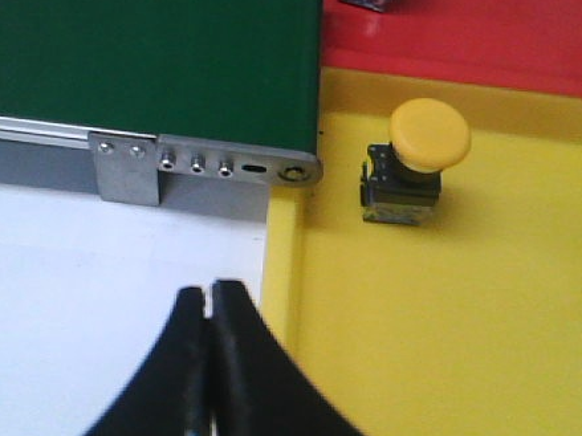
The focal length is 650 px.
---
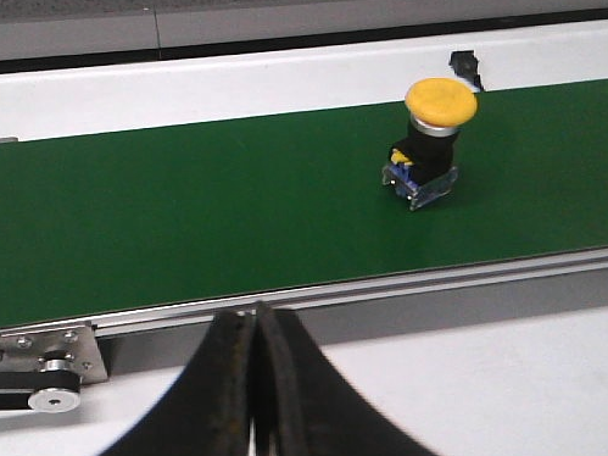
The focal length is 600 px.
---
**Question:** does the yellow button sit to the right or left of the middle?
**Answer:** right

